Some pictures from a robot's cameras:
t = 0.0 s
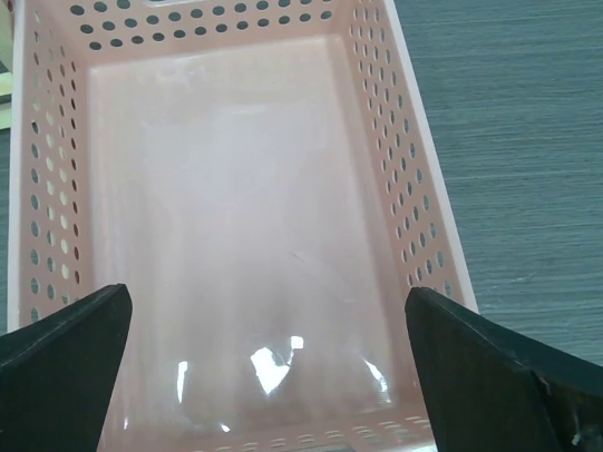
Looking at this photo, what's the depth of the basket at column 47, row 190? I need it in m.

Around 0.264 m

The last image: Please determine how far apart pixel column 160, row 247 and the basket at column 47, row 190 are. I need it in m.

Around 0.075 m

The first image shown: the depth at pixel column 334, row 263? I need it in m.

Around 0.308 m

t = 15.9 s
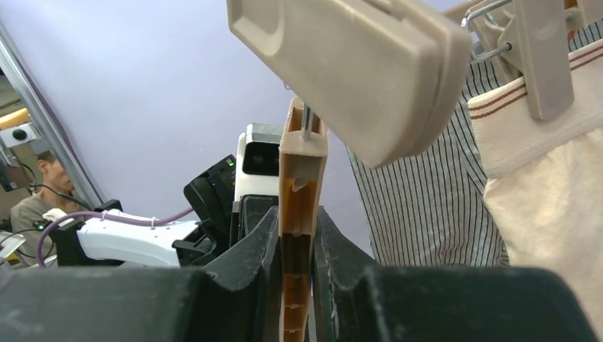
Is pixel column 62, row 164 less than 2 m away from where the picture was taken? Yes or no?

Yes

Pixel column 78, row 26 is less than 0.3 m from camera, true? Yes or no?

No

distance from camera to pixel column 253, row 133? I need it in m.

Around 0.272 m

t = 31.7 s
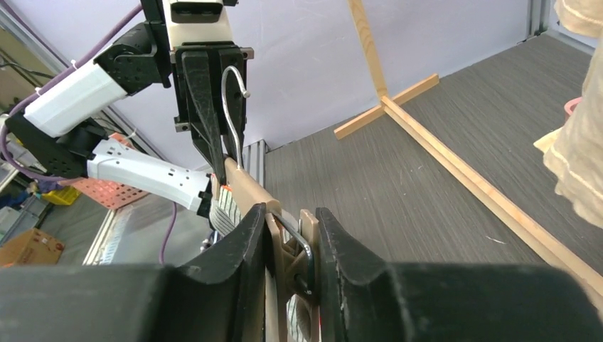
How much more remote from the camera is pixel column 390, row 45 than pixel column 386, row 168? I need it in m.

Around 0.117 m

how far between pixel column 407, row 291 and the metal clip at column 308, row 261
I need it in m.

Around 0.085 m

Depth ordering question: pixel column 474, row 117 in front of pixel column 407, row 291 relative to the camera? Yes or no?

No

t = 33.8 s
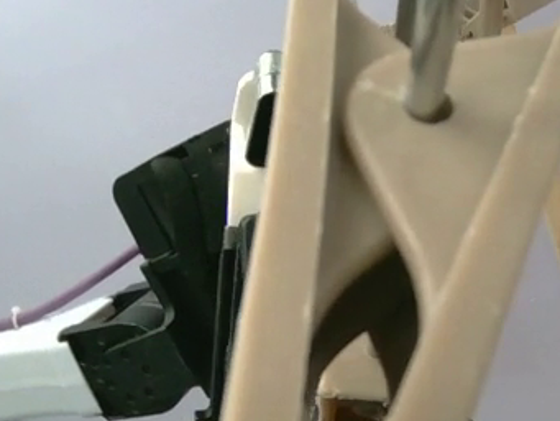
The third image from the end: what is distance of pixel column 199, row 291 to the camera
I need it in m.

Around 0.038 m

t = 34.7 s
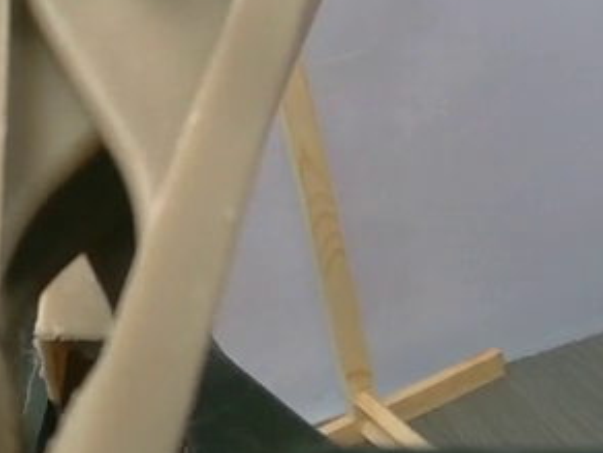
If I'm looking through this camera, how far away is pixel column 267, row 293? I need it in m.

Around 0.837 m

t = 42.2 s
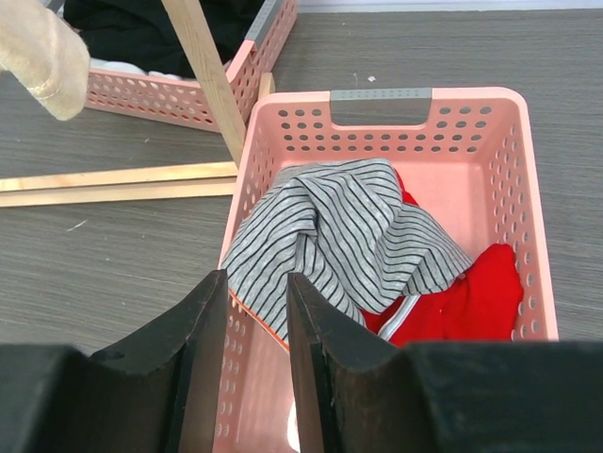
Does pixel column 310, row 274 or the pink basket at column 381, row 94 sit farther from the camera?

The pink basket at column 381, row 94

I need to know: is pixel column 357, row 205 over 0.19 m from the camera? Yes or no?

Yes

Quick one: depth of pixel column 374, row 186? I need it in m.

Around 0.283 m

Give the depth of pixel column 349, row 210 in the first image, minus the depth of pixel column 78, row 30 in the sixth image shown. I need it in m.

-0.171 m

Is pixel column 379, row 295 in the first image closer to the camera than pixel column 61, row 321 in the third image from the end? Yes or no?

Yes

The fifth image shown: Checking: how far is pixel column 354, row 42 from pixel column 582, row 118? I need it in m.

Around 0.231 m

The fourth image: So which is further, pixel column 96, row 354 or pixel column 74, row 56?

Pixel column 74, row 56

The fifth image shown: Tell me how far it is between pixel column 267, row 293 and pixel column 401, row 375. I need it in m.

Around 0.165 m

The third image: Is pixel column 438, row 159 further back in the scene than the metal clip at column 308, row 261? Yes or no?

Yes

